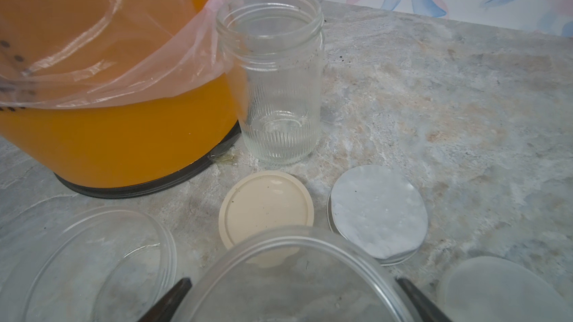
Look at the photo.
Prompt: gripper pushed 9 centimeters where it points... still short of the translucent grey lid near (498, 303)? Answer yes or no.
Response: No.

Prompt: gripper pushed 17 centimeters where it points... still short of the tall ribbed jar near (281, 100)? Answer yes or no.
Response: No.

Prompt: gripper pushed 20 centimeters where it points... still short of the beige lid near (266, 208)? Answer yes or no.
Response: No.

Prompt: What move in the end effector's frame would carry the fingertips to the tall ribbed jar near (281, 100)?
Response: 15 millimeters to the left, 50 millimeters up, 111 millimeters forward.

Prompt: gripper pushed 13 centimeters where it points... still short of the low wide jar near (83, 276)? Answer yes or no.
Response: No.

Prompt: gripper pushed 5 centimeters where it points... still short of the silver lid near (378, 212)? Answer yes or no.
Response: Yes.

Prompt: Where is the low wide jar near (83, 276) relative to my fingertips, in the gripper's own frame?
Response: 173 millimeters to the left, 70 millimeters down, 61 millimeters forward.

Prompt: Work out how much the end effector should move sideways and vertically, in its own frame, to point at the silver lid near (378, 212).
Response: 67 millimeters to the right, 36 millimeters down.

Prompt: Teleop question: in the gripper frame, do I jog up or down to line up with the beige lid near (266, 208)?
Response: Down.

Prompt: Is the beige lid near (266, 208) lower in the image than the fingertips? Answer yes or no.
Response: No.

